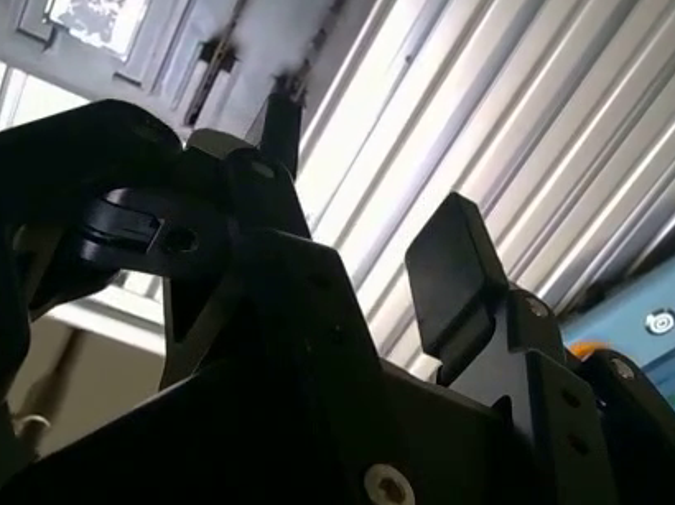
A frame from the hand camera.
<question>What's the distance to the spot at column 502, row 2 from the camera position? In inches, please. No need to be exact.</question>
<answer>11in</answer>
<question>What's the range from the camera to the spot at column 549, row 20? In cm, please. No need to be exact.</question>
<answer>29cm</answer>
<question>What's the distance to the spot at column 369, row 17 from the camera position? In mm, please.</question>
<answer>289mm</answer>
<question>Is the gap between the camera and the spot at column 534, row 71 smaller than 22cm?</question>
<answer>Nope</answer>
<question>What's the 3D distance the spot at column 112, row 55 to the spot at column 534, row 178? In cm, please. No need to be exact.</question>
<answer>22cm</answer>
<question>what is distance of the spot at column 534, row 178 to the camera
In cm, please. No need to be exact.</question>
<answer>34cm</answer>
